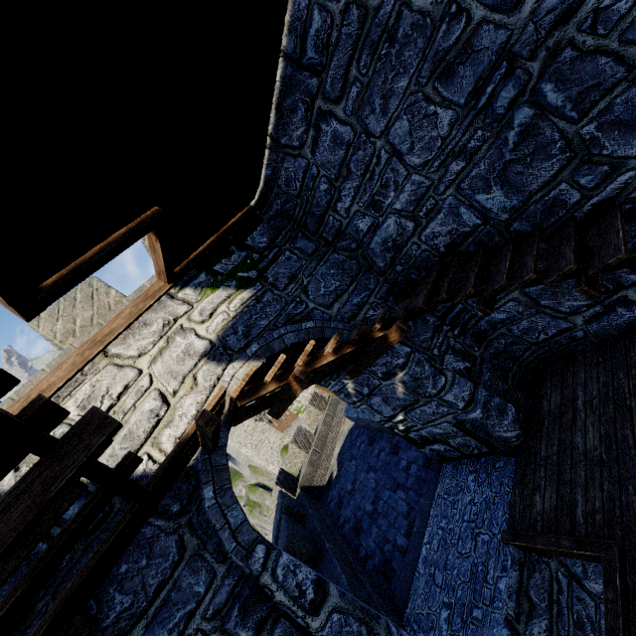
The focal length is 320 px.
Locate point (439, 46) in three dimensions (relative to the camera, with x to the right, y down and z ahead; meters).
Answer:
(1.26, -2.81, 3.29)

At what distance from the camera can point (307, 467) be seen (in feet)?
45.7

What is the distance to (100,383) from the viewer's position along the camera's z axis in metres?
3.79

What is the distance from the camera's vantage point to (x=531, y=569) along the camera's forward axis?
163 inches

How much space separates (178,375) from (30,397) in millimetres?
1491

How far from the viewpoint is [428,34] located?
3262mm

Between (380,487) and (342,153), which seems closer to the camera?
(342,153)

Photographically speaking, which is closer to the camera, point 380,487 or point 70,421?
point 70,421

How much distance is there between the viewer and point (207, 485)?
3.52m

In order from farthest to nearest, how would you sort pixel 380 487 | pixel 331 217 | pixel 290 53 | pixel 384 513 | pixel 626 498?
pixel 380 487 > pixel 384 513 > pixel 331 217 > pixel 290 53 > pixel 626 498

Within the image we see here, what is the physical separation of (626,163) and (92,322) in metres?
7.87

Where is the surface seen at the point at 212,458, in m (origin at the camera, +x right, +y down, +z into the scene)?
(-1.22, 1.62, 3.66)

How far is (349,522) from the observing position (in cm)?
928

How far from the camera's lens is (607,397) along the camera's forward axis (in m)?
4.17

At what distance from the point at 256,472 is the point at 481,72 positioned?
41562 mm

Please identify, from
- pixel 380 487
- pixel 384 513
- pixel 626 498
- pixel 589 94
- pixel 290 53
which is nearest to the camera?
pixel 589 94

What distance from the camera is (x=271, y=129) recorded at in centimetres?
484

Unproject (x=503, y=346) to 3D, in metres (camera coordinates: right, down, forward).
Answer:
(3.29, 0.50, 5.65)

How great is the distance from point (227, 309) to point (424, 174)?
334 centimetres

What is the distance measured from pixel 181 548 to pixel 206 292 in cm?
313

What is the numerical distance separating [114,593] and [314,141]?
574cm

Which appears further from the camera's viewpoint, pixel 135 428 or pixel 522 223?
pixel 522 223

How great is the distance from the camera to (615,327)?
4.54 m
